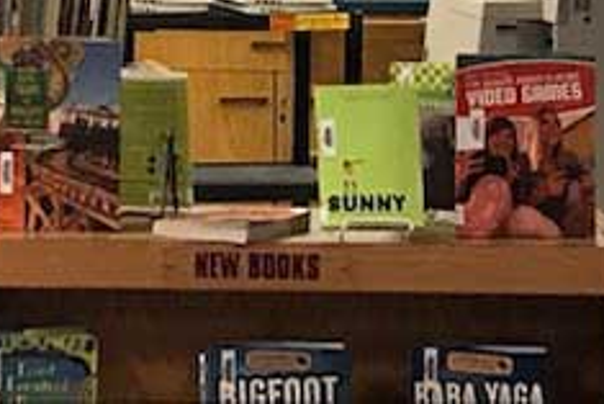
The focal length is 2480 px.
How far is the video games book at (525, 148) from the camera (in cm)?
380.9
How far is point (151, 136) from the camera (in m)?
3.938
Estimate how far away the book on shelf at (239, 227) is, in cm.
382.2
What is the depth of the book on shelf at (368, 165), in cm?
386.1
